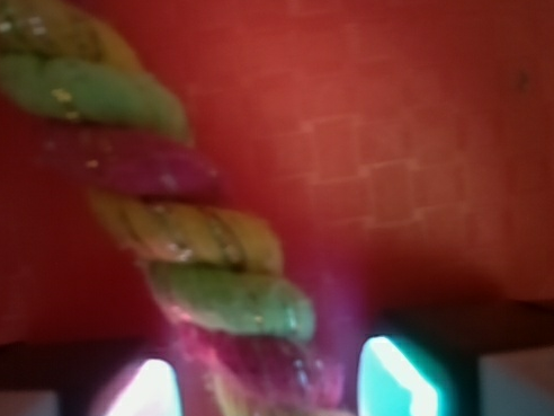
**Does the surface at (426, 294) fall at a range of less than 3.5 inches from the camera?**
Yes.

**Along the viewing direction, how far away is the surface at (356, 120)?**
2.2 inches.

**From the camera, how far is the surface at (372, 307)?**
2.4 inches.

